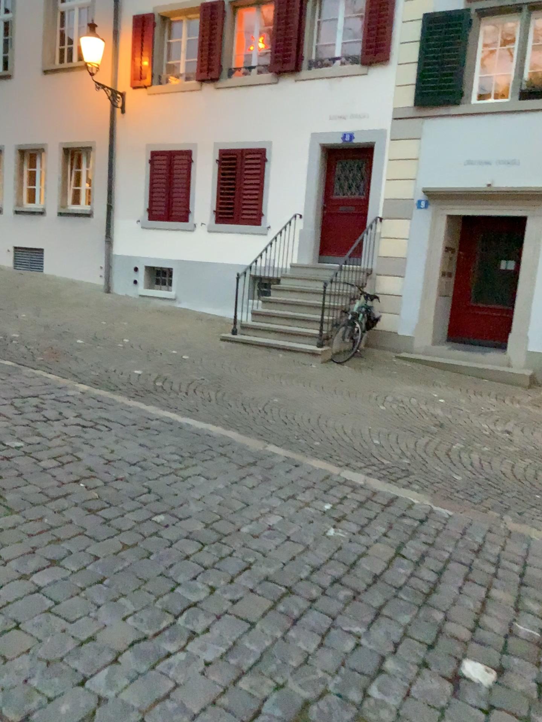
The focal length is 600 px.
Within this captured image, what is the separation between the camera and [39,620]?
2.12 meters

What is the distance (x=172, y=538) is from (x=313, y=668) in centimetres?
105

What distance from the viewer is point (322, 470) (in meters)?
4.36

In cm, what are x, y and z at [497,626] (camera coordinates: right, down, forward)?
(98, 118, 259)

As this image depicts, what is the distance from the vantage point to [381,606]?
259 centimetres

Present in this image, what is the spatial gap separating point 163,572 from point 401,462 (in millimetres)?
2724

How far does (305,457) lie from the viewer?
15.2ft

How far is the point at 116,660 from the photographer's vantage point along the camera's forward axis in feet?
6.45

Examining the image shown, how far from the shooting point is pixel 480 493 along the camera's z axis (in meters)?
4.45

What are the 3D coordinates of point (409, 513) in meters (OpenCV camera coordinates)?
(0.89, 1.02, 3.82)

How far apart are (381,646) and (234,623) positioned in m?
0.57

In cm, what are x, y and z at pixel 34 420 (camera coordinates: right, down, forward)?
(-172, 49, 437)

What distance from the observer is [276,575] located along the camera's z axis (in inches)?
107

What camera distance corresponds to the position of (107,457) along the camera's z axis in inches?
153

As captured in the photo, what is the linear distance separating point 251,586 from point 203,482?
1230mm

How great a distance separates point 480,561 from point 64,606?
218 cm

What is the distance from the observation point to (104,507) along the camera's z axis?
3.12 meters
